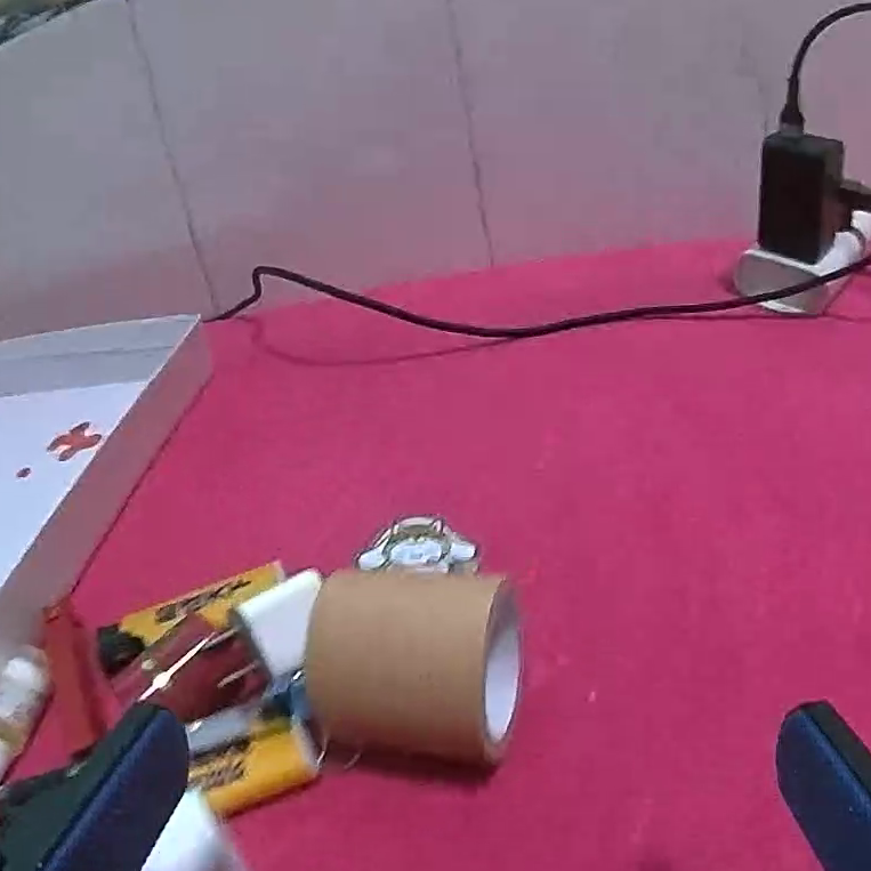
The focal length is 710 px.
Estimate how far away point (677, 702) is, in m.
0.197
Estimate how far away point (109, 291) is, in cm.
44.1
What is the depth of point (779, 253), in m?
0.350
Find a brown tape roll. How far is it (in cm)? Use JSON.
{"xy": [409, 658], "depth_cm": 16.7}
